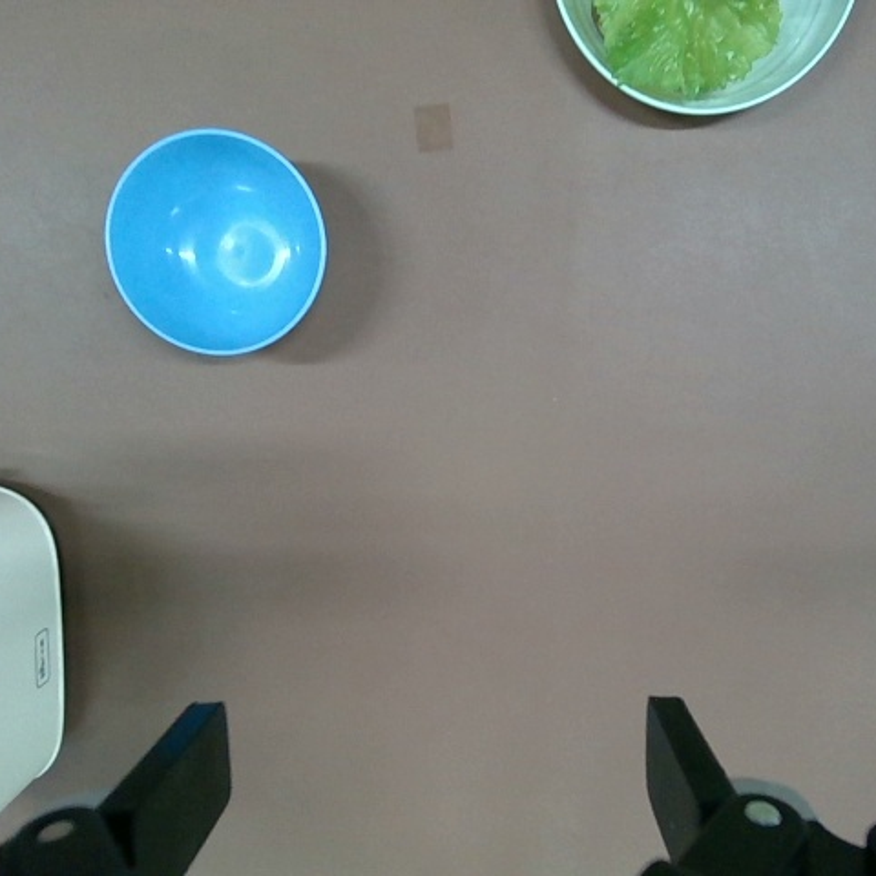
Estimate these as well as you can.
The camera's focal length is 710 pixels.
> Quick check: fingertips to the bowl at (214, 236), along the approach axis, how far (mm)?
~323 mm
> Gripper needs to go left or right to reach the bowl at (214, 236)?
left
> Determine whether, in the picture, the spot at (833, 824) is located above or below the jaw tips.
below
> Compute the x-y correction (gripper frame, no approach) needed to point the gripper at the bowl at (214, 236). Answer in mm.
left 172 mm, then up 175 mm
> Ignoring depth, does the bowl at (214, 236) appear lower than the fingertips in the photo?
no
